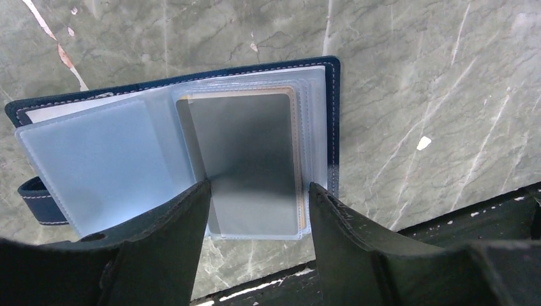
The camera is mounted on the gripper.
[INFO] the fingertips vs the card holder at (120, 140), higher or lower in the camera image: lower
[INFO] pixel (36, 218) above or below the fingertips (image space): below
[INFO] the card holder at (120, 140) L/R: left
